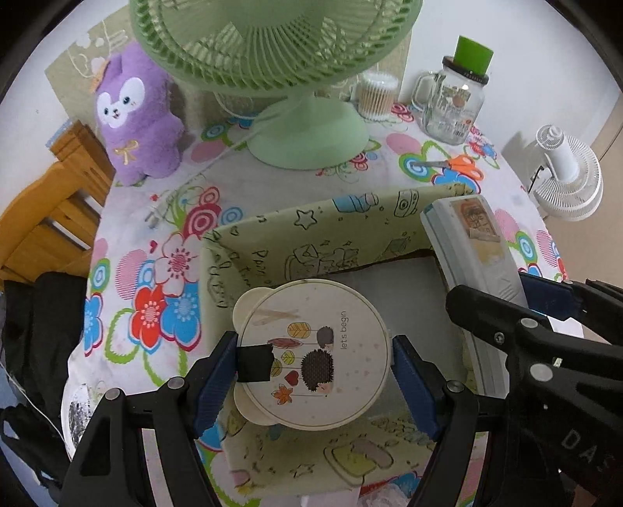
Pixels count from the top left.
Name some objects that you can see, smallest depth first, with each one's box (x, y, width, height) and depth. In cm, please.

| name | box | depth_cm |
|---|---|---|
| cotton swab container | [232, 279, 159, 152] | 10.5 |
| glass mason jar mug | [412, 56, 77, 89] | 22.7 |
| cotton swab container | [358, 71, 41, 50] | 26.5 |
| orange scissors | [417, 155, 67, 26] | 28.3 |

